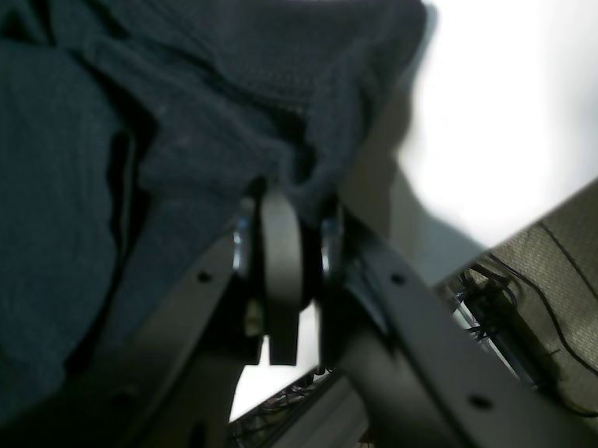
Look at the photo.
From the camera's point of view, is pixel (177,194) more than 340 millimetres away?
no
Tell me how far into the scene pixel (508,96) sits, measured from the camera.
Around 96 millimetres.
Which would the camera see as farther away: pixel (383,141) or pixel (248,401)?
Pixel (248,401), by depth.
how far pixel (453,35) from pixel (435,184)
Just about 34 millimetres.
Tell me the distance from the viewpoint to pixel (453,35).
That's 100 millimetres.
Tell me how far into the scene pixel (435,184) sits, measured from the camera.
Depth: 107 millimetres.
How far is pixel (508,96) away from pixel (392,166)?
Somewhere around 30 millimetres.
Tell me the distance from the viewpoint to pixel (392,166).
The camera is 111 millimetres from pixel (392,166).
